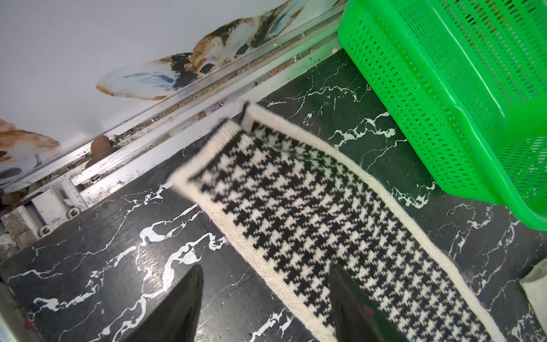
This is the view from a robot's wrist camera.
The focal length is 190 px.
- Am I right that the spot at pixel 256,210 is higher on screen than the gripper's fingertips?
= yes
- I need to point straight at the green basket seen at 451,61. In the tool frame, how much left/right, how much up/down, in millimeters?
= 309 to the right and 93 up
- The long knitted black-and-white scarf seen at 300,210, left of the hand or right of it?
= right
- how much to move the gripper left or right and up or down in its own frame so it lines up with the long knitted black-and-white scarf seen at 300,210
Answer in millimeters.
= 39 to the right and 58 down
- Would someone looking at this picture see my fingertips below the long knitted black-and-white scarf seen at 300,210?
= yes
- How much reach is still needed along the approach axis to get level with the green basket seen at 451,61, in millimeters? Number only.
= 300
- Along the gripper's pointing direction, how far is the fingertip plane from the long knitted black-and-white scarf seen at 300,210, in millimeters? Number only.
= 120
